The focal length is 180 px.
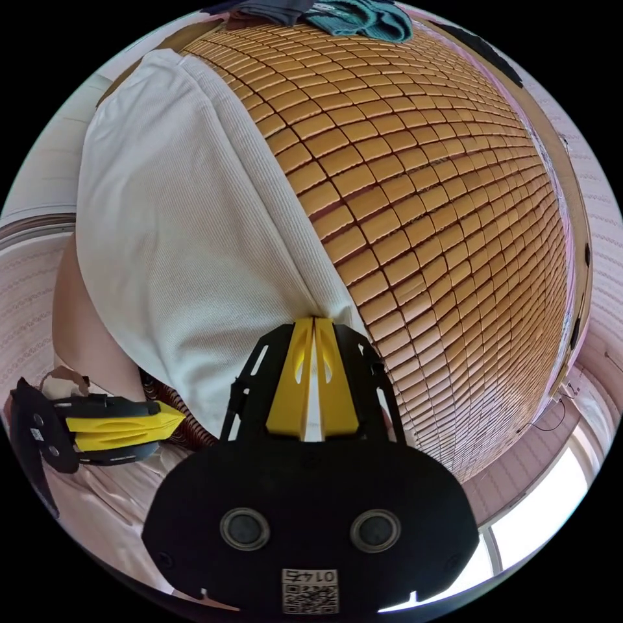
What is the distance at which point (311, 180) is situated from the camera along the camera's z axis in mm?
139

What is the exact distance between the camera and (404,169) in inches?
5.34

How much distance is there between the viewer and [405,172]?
13.8 centimetres

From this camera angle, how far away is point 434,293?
0.18m

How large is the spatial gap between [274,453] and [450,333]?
246 mm

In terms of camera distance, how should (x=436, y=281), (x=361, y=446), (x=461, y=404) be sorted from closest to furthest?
(x=361, y=446), (x=436, y=281), (x=461, y=404)

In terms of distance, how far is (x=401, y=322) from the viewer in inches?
7.46

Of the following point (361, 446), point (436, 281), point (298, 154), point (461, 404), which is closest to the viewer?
point (361, 446)

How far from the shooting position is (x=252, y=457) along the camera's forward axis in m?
0.04

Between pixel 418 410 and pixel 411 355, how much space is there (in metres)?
0.12

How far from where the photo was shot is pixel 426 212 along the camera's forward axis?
15.3cm

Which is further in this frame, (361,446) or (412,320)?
(412,320)

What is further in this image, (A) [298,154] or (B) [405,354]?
(B) [405,354]

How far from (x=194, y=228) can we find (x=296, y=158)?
111 millimetres

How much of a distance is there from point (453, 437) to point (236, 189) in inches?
21.28

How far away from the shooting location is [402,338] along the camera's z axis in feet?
0.65

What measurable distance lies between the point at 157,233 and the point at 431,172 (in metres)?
0.29

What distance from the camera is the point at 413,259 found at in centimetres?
16.7

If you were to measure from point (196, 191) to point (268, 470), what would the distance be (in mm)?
189

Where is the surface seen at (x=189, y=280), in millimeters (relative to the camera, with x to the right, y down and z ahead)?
(-110, -33, 140)

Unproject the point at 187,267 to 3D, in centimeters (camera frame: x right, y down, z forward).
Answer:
(-11.2, -4.4, 13.7)

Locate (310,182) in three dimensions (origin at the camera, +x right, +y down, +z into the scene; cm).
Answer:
(-0.2, -12.2, 13.9)
